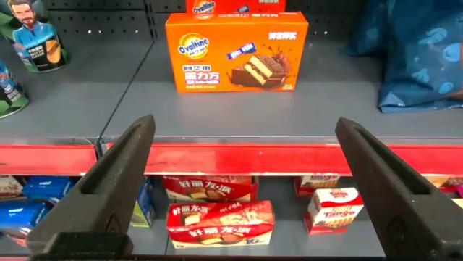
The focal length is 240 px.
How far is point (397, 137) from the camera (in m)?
0.283
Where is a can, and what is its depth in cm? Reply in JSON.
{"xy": [27, 30], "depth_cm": 36.9}
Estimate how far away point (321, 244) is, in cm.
58.9
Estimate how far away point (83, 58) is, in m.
0.443
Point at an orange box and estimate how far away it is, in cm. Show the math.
Pixel: (235, 51)
Edge pixels: (170, 52), (302, 52)
Size in the image = 302 - 170 = 132 px
Physical size ≈ 17.7 cm
Distance = focal length × physical size / size in the image = 240 × 17.7 / 132 = 32.2 cm
